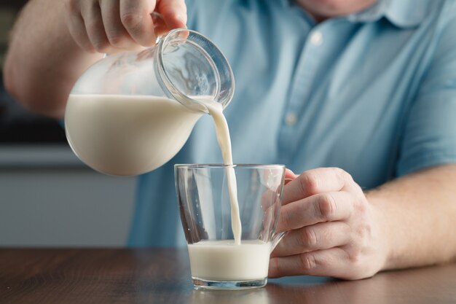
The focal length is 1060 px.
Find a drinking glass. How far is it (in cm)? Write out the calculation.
Pixel: (218, 222)
Edges: (228, 165), (231, 288)
Size in pixels = sqrt((231 - 228)^2 + (288 - 165)^2) = 123 px
Real size: about 9.6 cm
Depth = focal length * real size / size in pixels = 1060 * 9.6 / 123 = 82.7 cm
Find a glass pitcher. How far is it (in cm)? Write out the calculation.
Pixel: (145, 103)
Edges: (73, 151), (221, 53)
Size in pixels = sqrt((221 - 73)^2 + (151 - 53)^2) = 178 px
Real size: about 15.0 cm
Depth = focal length * real size / size in pixels = 1060 * 15.0 / 178 = 89.3 cm
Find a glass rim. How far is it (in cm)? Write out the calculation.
Pixel: (226, 166)
Edges: (174, 165), (285, 166)
Size in pixels = sqrt((285 - 174)^2 + (166 - 165)^2) = 111 px
Real size: about 8.7 cm
Depth = focal length * real size / size in pixels = 1060 * 8.7 / 111 = 83.1 cm
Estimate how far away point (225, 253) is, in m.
0.828
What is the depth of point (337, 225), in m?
0.896
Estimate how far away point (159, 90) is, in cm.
88.9
